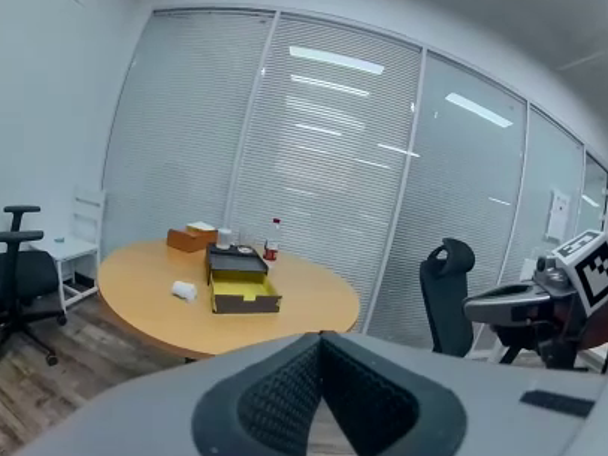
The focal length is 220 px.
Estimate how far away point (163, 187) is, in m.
1.396
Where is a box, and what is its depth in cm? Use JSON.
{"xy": [242, 289], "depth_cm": 71.4}
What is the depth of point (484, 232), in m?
1.466
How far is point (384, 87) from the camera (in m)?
1.382
